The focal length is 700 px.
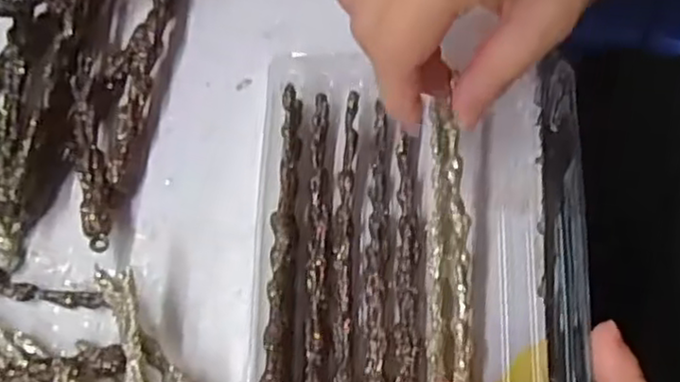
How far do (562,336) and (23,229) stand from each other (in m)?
0.247

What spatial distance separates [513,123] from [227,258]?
0.148 metres

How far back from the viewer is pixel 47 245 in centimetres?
33.2

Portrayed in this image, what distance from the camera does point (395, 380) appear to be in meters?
0.286

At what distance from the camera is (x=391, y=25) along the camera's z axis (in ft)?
0.877

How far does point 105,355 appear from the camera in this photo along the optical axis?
28.7 cm

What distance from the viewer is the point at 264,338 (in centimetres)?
28.5

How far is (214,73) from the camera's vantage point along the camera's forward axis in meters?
0.359

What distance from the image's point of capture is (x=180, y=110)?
1.152 ft

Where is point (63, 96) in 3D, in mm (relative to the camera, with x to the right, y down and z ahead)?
(-122, -40, 337)

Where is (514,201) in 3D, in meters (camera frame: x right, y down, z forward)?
(0.083, 0.006, 0.321)

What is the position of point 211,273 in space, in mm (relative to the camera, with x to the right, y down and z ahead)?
(-57, 39, 321)

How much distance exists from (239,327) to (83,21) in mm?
164

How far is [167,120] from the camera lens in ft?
1.147

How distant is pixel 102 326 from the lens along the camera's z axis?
31.7 cm

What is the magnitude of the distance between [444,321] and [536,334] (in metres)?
0.043

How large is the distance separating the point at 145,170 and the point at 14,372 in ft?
0.337
